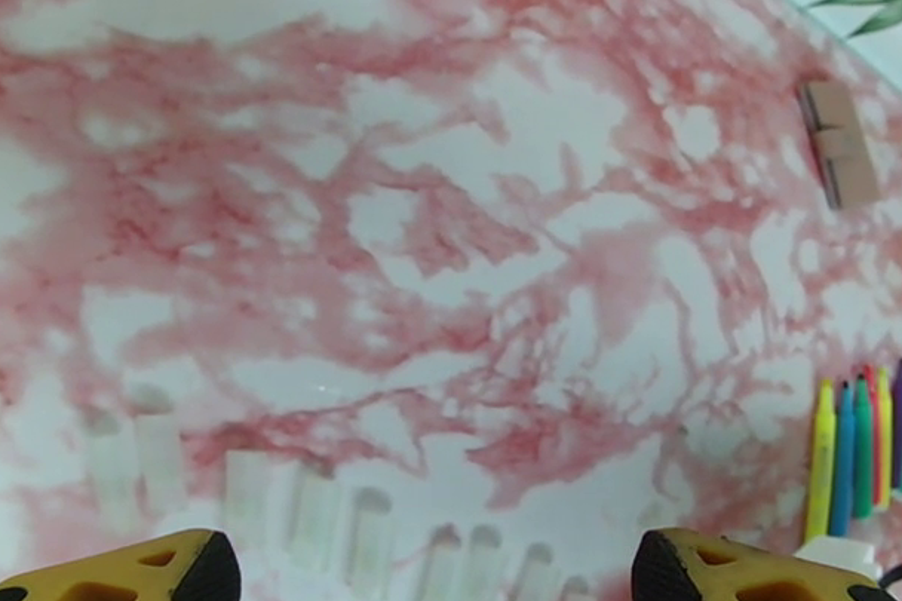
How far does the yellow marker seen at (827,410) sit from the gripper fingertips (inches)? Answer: ~15.0 in.
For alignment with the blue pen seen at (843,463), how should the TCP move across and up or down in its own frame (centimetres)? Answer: Right 29.2 cm and down 21.5 cm.
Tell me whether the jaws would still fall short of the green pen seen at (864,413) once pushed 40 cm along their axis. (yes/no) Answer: No.
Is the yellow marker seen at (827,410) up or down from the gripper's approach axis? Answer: Down.
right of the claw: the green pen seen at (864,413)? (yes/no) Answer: Yes.
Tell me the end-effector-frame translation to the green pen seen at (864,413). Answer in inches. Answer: Right 12.8 in, down 7.8 in and forward 8.9 in.
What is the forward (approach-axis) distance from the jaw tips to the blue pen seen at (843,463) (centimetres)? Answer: ~19.4 cm.
